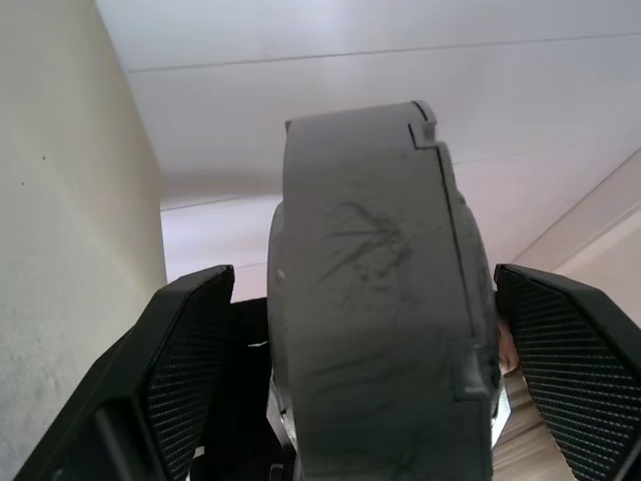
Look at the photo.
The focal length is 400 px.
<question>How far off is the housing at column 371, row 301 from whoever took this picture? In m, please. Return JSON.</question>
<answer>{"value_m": 0.073}</answer>
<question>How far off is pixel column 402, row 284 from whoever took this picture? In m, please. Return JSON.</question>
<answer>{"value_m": 0.074}</answer>
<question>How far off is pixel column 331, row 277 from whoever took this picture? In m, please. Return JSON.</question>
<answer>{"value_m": 0.075}</answer>
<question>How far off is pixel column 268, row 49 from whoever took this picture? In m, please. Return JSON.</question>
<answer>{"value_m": 0.589}</answer>
